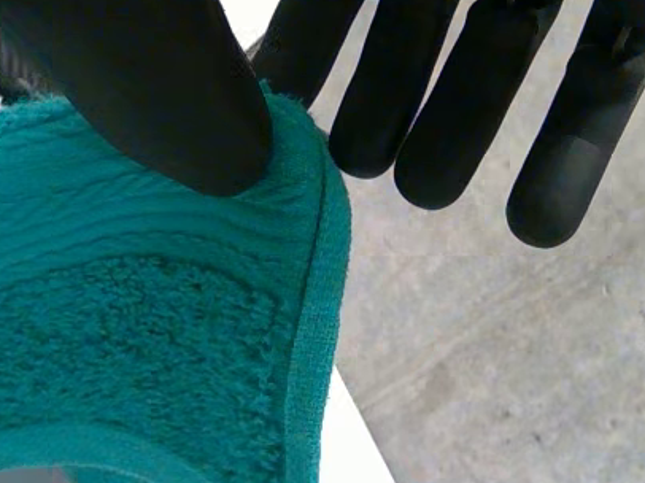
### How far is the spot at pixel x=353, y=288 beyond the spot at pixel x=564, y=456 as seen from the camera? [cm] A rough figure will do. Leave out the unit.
18

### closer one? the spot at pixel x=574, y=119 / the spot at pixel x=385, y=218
spot at pixel x=574, y=119

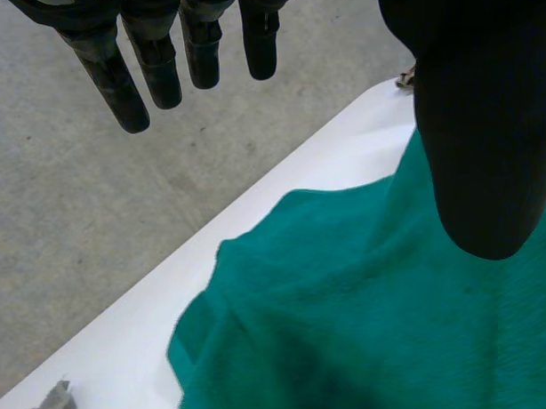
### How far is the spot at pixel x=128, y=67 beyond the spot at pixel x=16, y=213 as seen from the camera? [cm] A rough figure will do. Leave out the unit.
9

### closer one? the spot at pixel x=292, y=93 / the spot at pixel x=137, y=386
spot at pixel x=137, y=386

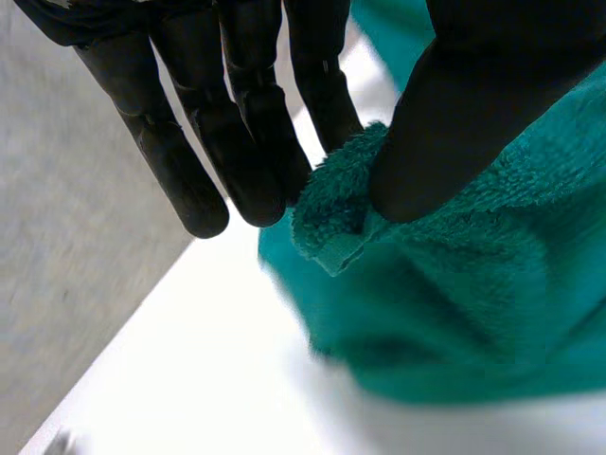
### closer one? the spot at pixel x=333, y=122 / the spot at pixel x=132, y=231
spot at pixel x=333, y=122

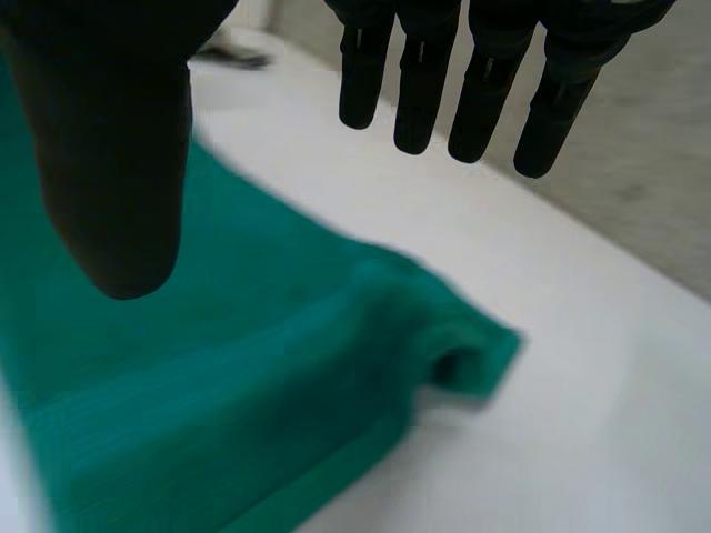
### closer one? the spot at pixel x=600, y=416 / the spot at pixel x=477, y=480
spot at pixel x=477, y=480

